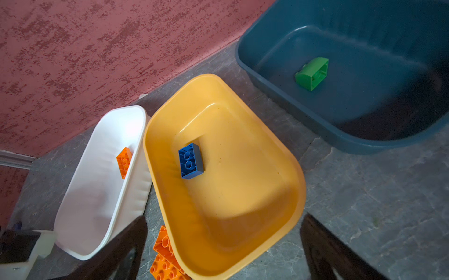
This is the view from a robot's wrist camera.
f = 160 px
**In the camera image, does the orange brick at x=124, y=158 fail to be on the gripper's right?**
Yes

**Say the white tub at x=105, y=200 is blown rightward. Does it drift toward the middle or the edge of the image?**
The middle

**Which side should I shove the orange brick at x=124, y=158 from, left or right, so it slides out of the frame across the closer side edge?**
Right

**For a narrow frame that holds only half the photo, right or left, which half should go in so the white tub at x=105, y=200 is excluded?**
Right

